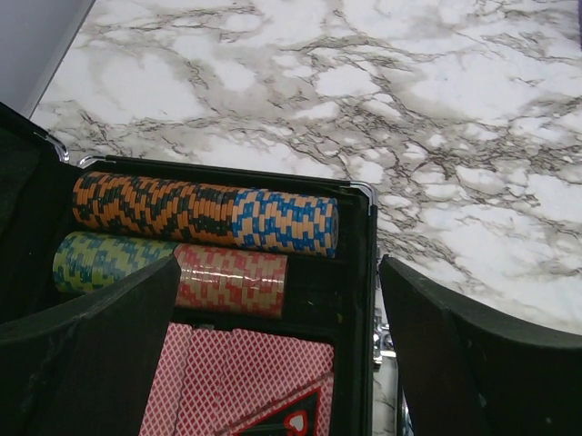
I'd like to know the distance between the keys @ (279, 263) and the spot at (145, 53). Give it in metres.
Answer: 0.263 meters
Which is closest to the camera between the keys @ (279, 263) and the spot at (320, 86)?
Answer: The keys @ (279, 263)
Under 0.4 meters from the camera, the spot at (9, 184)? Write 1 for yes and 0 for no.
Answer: 1
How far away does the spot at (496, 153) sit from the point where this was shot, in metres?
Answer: 0.300 meters
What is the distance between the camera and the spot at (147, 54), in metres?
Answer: 0.336 meters
